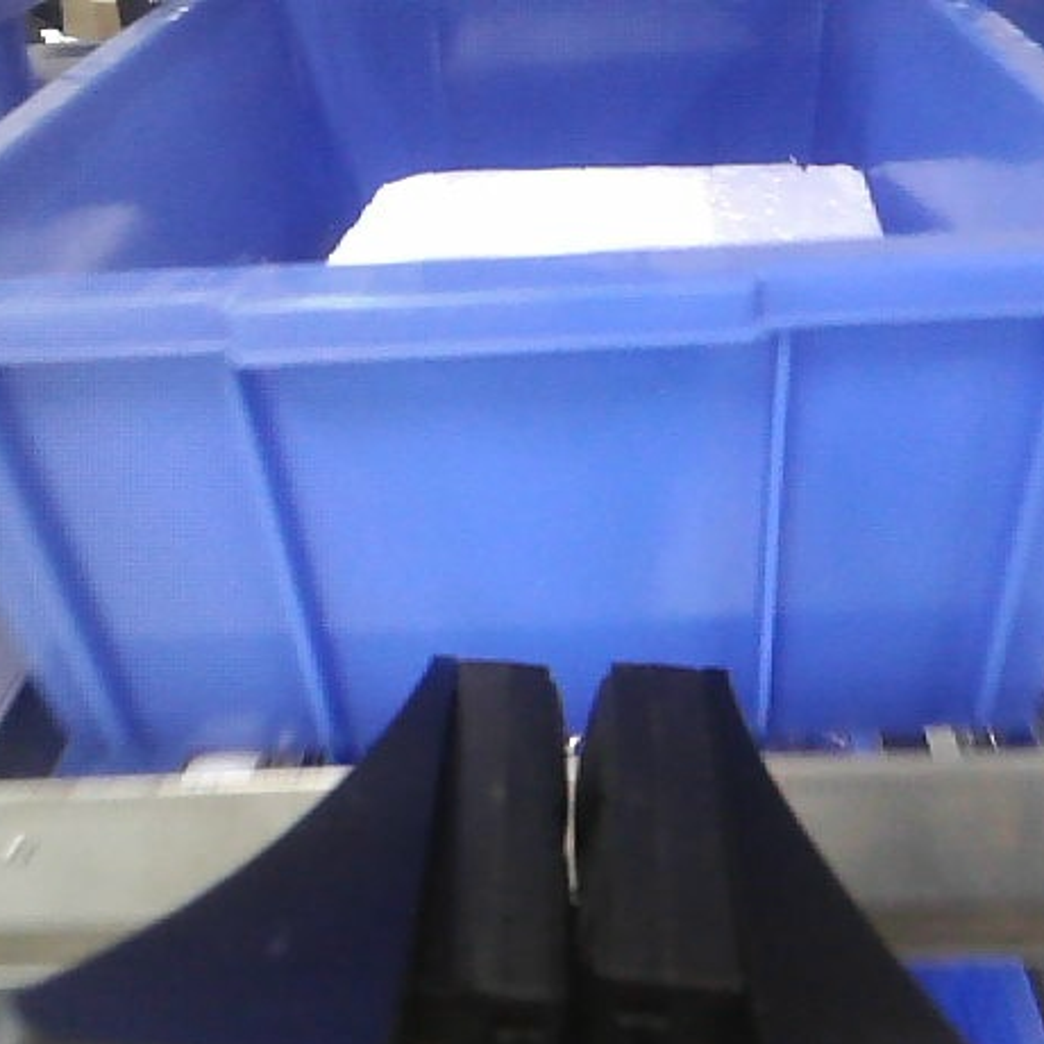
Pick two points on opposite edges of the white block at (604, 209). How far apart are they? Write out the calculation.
Physical size ≈ 24.4 cm
Edges: (357, 220), (872, 198)
Size in pixels = √((872 − 357)² + (220 − 198)²) = 515 px
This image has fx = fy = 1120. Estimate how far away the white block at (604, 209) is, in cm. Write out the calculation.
Depth = focal length × physical size / size in pixels = 1120 × 24.4 / 515 = 53.1 cm
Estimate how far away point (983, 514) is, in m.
0.305
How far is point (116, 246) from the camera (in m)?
0.395
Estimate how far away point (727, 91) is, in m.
0.661
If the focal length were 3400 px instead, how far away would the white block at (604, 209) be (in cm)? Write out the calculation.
Depth = focal length × physical size / size in pixels = 3400 × 24.4 / 515 = 161.1 cm
